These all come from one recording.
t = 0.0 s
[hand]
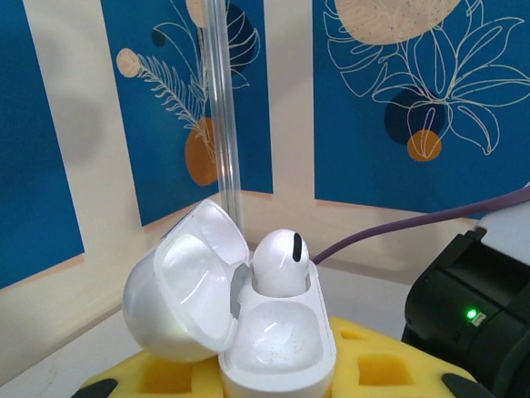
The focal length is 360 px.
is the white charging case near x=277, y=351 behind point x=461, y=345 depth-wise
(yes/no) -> no
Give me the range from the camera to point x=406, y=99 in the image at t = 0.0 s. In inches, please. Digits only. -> 26.2
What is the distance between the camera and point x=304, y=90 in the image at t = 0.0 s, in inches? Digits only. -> 30.2
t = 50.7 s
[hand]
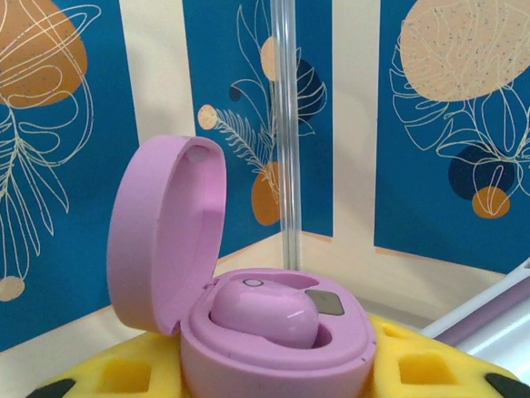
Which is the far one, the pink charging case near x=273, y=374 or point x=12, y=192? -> point x=12, y=192
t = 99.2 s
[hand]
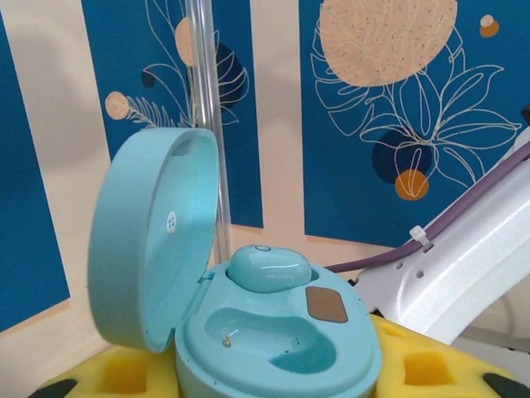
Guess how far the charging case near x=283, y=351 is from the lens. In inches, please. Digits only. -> 2.9
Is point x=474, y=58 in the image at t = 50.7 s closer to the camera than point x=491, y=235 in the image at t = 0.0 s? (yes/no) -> no
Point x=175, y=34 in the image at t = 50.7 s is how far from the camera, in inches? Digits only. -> 25.9
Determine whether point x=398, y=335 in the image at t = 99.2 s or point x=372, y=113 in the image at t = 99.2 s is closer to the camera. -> point x=398, y=335 in the image at t = 99.2 s
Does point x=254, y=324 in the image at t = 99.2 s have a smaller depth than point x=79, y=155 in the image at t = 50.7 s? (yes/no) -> yes
